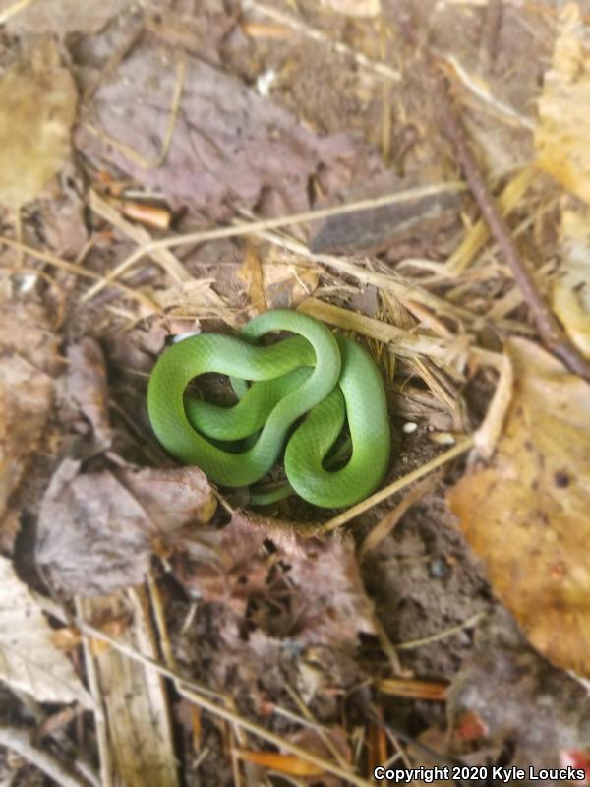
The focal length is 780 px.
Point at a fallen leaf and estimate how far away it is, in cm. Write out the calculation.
Location: (204, 137)
Edges: (93, 105), (351, 154)
Apparent size = √((351 - 93)² + (154 - 105)²) = 263 px
Physical size ≈ 6.5 cm
Depth = focal length · physical size / apparent size = 780 · 6.5 / 263 = 19.3 cm
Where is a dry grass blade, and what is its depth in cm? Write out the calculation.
Location: (282, 222)
Edges: (96, 290), (462, 184)
Apparent size = √((462 - 96)² + (290 - 184)²) = 381 px
Physical size ≈ 9.6 cm
Depth = focal length · physical size / apparent size = 780 · 9.6 / 381 = 19.7 cm
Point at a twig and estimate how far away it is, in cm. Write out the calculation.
Location: (394, 486)
Edges: (314, 533), (471, 441)
Apparent size = √((471 - 314)² + (533 - 441)²) = 182 px
Physical size ≈ 5.4 cm
Depth = focal length · physical size / apparent size = 780 · 5.4 / 182 = 23.1 cm
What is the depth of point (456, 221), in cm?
17.2
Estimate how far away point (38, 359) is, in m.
0.22
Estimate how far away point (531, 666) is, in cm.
20.6
